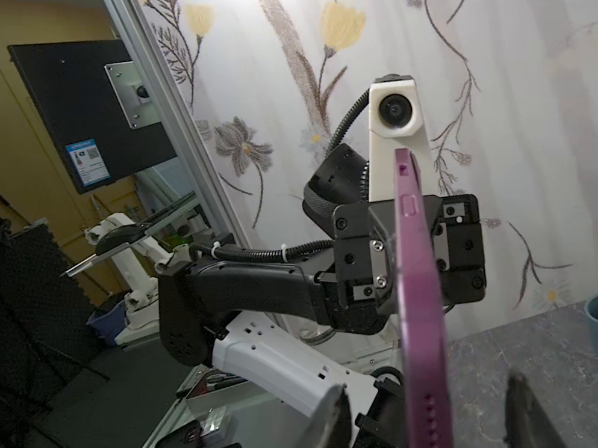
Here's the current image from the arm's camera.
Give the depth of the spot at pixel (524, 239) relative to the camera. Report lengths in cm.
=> 69.6 centimeters
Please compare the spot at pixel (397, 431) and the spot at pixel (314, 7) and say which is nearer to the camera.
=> the spot at pixel (397, 431)
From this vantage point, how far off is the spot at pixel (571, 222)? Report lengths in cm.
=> 65.9 centimeters
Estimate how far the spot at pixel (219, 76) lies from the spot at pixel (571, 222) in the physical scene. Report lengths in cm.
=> 67.5 centimeters
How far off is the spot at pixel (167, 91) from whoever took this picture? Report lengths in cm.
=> 76.3 centimeters
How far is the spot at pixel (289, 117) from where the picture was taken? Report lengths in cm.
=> 73.5 centimeters
